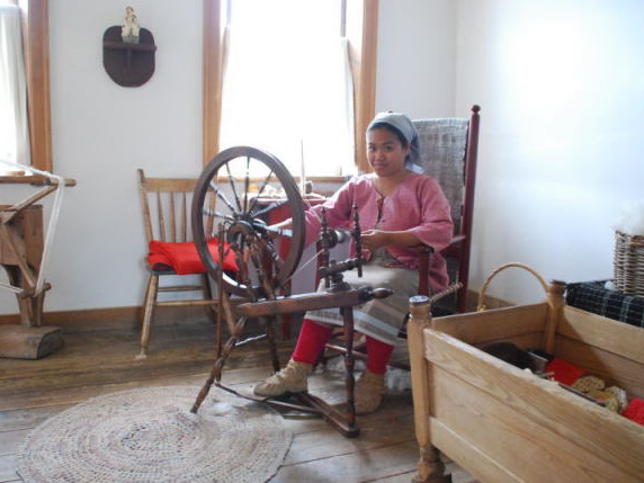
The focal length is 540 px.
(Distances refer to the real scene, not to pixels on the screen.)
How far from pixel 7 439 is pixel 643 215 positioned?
2090mm

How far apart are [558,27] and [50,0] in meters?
2.43

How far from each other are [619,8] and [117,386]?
2520 millimetres

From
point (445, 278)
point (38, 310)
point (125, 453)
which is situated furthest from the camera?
point (38, 310)

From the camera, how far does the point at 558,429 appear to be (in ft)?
3.13

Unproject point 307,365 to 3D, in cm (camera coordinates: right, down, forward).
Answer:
(-5, 45, 197)

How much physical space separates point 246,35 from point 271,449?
90.8 inches

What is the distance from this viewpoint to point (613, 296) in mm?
1767

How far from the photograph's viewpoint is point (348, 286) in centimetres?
168

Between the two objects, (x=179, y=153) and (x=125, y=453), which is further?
(x=179, y=153)

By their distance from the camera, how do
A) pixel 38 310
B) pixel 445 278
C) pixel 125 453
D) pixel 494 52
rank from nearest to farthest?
pixel 125 453 < pixel 445 278 < pixel 38 310 < pixel 494 52

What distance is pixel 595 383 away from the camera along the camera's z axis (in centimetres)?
149

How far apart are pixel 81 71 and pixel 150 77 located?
33cm

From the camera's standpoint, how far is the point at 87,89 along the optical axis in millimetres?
2730

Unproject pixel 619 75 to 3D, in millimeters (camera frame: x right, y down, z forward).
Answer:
(1210, -673, 2206)

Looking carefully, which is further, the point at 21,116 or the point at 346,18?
the point at 346,18

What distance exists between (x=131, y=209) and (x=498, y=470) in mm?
2308

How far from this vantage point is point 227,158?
1785mm

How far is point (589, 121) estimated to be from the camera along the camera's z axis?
236 centimetres

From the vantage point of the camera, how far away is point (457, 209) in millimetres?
2472

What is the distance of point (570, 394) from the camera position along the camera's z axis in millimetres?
939

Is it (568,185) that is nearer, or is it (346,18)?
(568,185)

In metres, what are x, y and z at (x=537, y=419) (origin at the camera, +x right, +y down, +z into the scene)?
(0.40, 0.33, 1.00)
